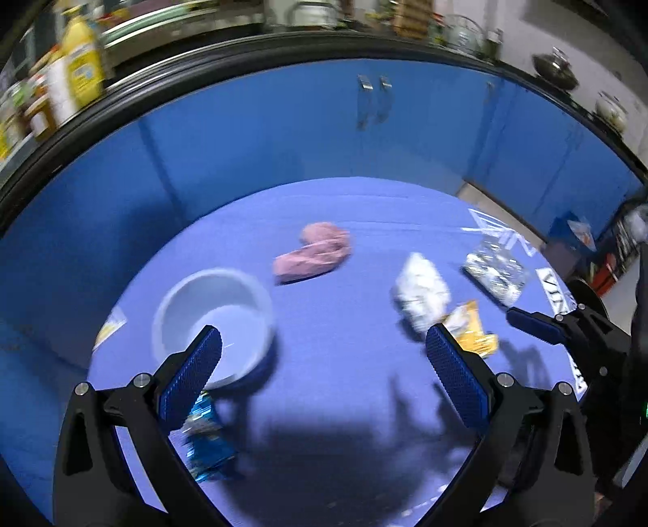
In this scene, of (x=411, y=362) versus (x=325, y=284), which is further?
(x=325, y=284)

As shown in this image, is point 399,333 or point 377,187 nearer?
point 399,333

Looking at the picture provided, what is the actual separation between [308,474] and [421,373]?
0.382 feet

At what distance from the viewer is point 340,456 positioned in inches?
5.38

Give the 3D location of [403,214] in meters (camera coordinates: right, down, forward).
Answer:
(0.094, -0.054, 0.282)

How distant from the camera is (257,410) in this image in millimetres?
157

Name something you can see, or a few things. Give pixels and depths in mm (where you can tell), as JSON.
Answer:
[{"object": "pink crumpled paper", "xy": [312, 253], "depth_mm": 218}, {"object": "white paper wad", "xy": [421, 290], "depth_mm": 192}, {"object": "clear plastic wrapper", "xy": [493, 276]}, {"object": "blue wrapper", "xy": [206, 437], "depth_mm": 129}, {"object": "small yellow scrap", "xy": [109, 328]}, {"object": "yellow wrapper", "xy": [470, 328]}]

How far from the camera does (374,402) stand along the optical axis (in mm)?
161

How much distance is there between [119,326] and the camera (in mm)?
187

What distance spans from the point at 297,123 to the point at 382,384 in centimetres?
33.7

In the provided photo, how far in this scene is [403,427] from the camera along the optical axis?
14.8 cm

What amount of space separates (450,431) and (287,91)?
0.41 m

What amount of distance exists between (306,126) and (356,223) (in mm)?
182

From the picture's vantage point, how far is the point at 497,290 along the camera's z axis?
213 mm

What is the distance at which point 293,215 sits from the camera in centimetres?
27.8

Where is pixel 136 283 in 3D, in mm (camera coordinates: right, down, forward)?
(-207, 25, 219)

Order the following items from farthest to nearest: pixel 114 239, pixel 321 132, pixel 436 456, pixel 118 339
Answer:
pixel 321 132 > pixel 114 239 > pixel 118 339 > pixel 436 456

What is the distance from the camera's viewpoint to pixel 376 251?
248mm
